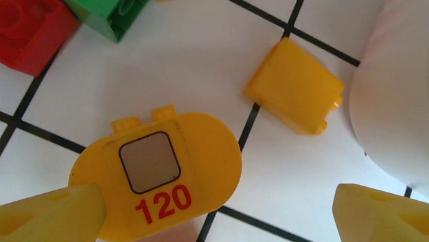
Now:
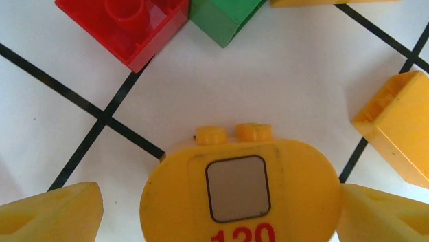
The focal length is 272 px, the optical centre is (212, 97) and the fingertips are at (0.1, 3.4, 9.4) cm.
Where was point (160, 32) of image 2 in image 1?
[42, 36]
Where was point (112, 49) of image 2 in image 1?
out of view
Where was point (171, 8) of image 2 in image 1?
[47, 14]
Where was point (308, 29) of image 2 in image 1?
[193, 16]
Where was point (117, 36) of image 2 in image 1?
[5, 45]
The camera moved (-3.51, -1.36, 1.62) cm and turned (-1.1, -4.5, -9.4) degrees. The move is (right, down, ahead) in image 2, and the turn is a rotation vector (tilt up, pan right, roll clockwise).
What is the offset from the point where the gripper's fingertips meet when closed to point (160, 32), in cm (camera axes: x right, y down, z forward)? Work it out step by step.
In image 1: (42, 36)
Lens distortion: small
Without the rotation = (42, 36) rotated by (1.1, 4.5, 9.4) degrees = (81, 9)
Shift in x = 81 − 160 = -79 px
Pixels from centre = 81 − 212 = -131 px
Depth = (focal length × move right − pixels from centre × move ahead) / shift = (272 × (-3.51) − (-131) × 1.62) / (-79) = (-954.72 − (-212.22)) / (-79) = -742.5 / (-79) = 9.4 cm
Right of the camera = (x − centre x) × depth / focal length = (160 − 212) × 9.4 / 272 = -1.8 cm
Down from the camera = (y − centre y) × depth / focal length = (32 − 97) × 9.4 / 272 = -2.2 cm
From the fingertips = (right, down, depth) − fingertips = (-1.8, -2.2, 9.4) − (0.1, 3.4, 9.4) = (-1.9, -5.6, 0.0) cm
Between the fingers? no
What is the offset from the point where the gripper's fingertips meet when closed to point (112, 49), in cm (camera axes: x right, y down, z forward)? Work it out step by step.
In image 1: out of view, so can't triangulate
Depth ≈ 8.9 cm
Right of the camera = (x − centre x) × depth / focal length = (112 − 212) × 8.9 / 272 = -3.3 cm
Down from the camera = (y − centre y) × depth / focal length = (49 − 97) × 8.9 / 272 = -1.6 cm
From the fingertips = (right, down, depth) − fingertips = (-3.3, -1.6, 8.9) − (0.1, 3.4, 9.4) = (-3.4, -5.0, -0.5) cm
Between the fingers? no
